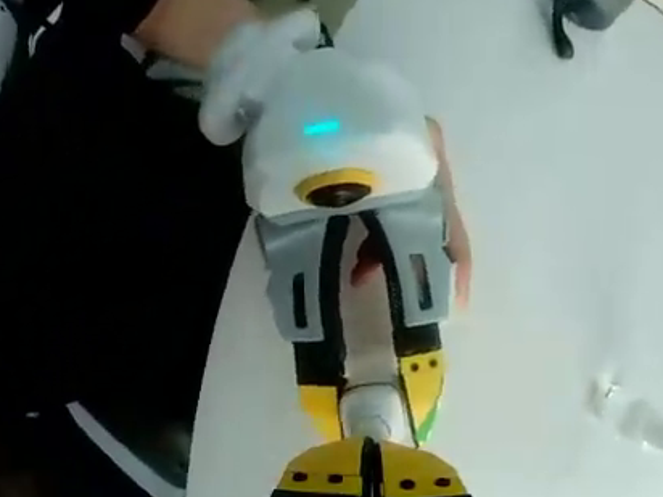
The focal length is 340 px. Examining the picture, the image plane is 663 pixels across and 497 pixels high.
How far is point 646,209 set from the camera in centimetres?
20.3

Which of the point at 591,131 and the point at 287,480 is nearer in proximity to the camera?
the point at 287,480

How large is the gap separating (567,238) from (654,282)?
0.352 feet

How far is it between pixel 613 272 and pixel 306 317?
0.241 m

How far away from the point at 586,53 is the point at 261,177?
0.332 metres

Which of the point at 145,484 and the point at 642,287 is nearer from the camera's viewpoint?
the point at 642,287

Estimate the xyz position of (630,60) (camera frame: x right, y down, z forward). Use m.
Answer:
(0.299, -0.215, 0.214)

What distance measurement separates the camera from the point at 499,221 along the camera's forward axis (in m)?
0.223

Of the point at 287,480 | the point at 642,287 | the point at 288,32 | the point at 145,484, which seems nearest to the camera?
the point at 287,480

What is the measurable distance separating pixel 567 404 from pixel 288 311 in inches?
8.94

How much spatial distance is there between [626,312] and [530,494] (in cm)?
17.9

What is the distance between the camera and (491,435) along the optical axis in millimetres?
209

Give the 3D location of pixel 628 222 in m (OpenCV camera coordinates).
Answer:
(0.244, -0.029, 0.205)

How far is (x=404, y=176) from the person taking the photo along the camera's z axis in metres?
0.121

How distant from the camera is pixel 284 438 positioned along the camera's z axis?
229 mm

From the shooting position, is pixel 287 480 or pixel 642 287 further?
pixel 642 287

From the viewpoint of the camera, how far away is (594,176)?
214mm

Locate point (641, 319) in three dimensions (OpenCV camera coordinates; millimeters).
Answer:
(260, 55, 196)

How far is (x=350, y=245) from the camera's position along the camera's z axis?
23.0cm

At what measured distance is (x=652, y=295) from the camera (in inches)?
7.70

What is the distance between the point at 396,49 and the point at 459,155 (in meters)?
0.108

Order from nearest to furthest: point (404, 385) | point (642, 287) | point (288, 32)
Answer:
point (288, 32) → point (404, 385) → point (642, 287)

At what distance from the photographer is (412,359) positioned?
5.94 inches
